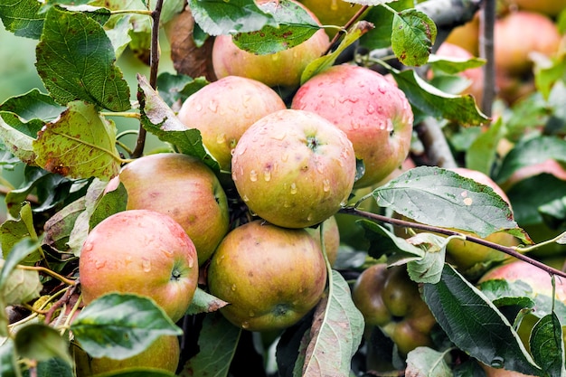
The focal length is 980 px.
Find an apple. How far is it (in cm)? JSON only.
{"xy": [363, 116], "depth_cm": 63.2}
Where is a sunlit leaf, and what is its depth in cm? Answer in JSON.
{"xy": [121, 325], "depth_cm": 49.1}
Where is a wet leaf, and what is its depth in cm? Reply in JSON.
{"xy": [448, 201], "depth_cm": 61.9}
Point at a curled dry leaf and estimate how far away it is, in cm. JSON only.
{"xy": [189, 48], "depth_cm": 73.9}
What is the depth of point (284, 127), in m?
0.592
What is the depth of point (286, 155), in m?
0.583
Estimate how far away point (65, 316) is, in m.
0.555
